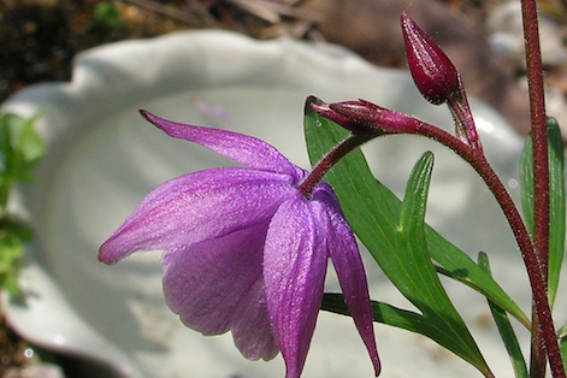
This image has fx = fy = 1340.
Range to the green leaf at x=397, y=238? 16.0 centimeters
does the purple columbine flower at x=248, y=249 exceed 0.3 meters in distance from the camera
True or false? False
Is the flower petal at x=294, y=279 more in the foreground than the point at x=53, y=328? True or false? True
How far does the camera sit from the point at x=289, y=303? 13.9 centimeters
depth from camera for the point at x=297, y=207 14.2 centimeters
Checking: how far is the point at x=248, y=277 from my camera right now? 14.5 centimeters
